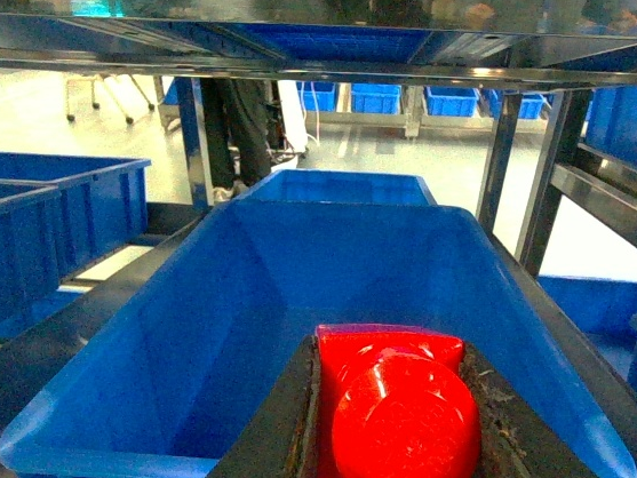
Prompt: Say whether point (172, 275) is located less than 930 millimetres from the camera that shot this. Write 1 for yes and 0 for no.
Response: 1

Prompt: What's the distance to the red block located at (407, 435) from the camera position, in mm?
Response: ~71 millimetres

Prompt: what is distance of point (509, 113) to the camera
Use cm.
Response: ~94.3 centimetres

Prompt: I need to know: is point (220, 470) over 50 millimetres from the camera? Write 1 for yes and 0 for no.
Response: 1

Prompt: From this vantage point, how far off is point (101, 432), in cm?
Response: ~29.5 centimetres

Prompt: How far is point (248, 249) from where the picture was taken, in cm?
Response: ~64.1 centimetres

